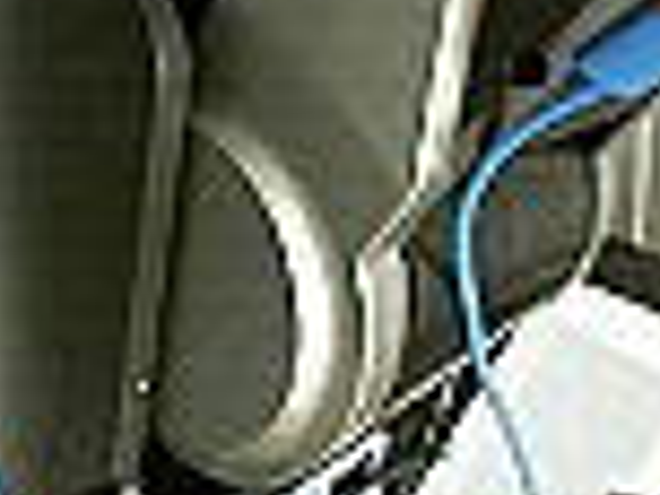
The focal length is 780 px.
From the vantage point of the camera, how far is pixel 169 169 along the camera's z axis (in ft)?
0.642

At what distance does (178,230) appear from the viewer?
0.214m

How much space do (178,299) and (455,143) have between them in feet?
0.295

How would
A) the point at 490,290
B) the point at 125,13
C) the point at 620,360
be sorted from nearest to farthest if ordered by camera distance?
the point at 125,13 → the point at 490,290 → the point at 620,360

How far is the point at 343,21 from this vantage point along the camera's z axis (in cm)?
18.3

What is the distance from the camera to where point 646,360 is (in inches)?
37.25

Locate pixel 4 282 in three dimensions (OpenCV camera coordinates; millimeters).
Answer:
(-91, 10, 208)

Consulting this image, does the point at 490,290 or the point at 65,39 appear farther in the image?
the point at 490,290

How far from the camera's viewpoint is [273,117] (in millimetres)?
194

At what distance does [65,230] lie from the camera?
0.666 ft

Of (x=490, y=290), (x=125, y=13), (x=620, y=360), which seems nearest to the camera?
(x=125, y=13)

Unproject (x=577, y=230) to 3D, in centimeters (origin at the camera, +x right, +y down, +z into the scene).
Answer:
(8.8, -0.7, 29.7)

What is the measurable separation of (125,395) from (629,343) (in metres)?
0.839

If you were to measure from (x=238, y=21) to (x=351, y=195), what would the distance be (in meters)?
0.053

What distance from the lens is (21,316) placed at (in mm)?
213

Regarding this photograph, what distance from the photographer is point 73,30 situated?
18.5 centimetres

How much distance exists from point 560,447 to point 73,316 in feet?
2.723

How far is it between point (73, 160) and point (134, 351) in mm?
57

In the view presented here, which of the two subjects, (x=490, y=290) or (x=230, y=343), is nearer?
(x=230, y=343)

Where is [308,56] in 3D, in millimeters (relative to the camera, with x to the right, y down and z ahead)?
(-6, -46, 187)

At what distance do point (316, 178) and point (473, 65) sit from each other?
44mm

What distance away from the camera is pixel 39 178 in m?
0.198

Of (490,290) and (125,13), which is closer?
(125,13)
